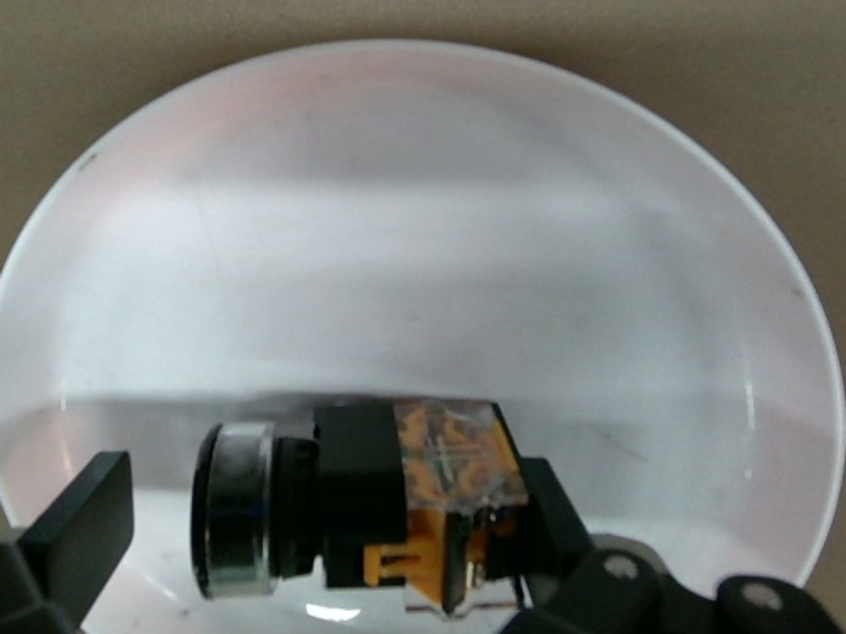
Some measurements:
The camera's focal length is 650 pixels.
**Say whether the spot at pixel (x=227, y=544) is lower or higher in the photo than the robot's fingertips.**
Lower.

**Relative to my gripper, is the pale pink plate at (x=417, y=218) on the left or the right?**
right

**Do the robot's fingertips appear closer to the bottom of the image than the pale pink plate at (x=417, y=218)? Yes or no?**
Yes.

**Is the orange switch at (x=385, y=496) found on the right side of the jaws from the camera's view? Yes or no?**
Yes.

